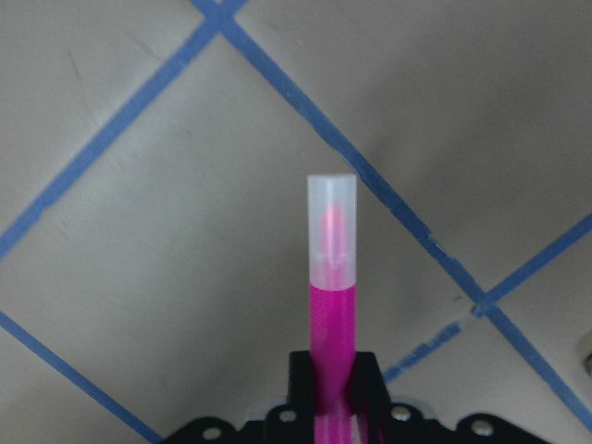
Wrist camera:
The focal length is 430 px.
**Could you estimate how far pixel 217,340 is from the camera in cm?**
~29.1 cm

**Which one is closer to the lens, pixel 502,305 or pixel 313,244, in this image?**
pixel 313,244

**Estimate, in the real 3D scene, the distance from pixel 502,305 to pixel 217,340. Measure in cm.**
~19.1 cm

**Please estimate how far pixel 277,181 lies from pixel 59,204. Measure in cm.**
~13.4 cm

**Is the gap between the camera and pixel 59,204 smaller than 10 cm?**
no

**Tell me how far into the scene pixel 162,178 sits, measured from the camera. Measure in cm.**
~25.8 cm

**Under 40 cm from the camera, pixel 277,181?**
yes

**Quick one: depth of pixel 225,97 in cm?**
~24.4 cm

